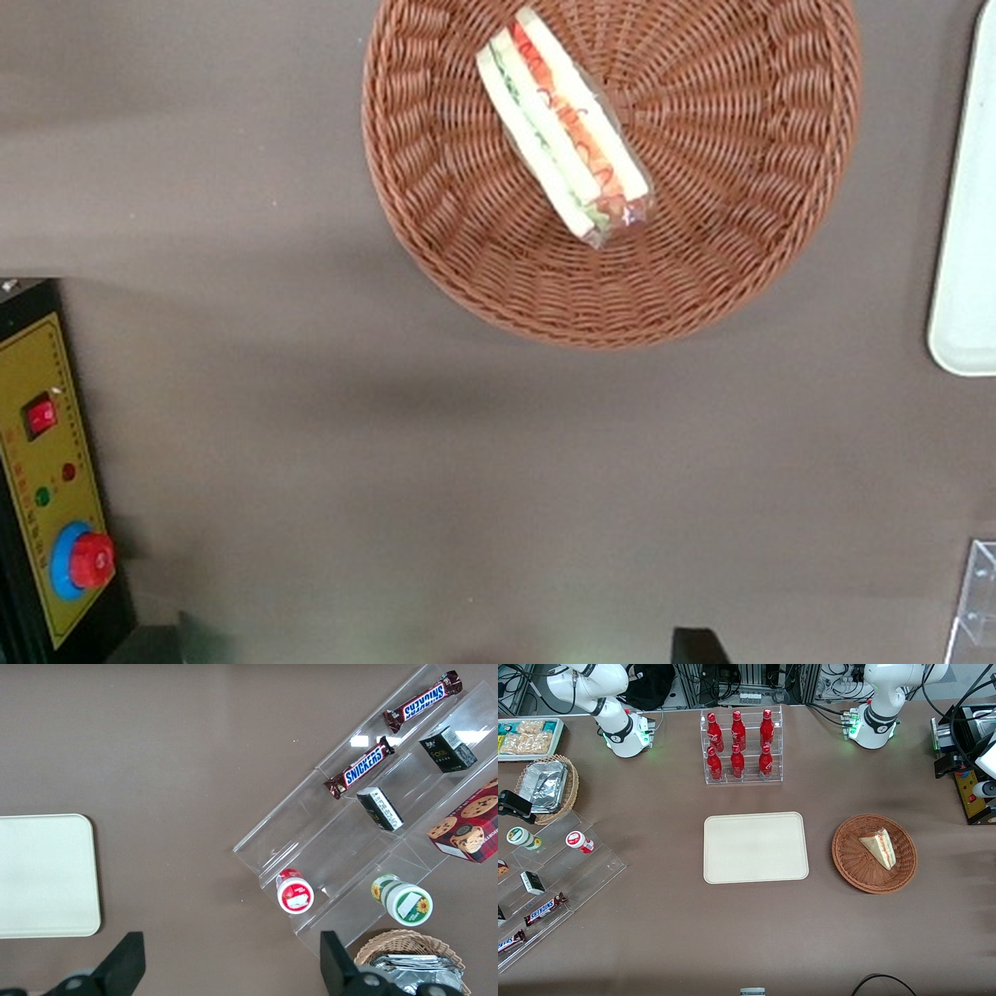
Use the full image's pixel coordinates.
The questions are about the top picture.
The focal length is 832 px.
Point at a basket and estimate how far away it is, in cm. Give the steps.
Pixel: (725, 105)
Opposite edges: (364, 99), (858, 99)
Span in pixels = 858 - 364 = 494 px
Actual span: about 28.9 cm
Distance = focal length * actual span / span in pixels = 832 * 28.9 / 494 = 48.7 cm
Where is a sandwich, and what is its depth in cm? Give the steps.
Pixel: (559, 123)
Opposite edges: (520, 151), (601, 103)
Span in pixels = sqrt((601 - 520)^2 + (151 - 103)^2) = 94 px
Actual span: about 5.1 cm
Distance = focal length * actual span / span in pixels = 832 * 5.1 / 94 = 45.1 cm
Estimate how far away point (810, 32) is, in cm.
47.9
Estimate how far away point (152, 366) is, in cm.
63.0
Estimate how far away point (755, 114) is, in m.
0.525
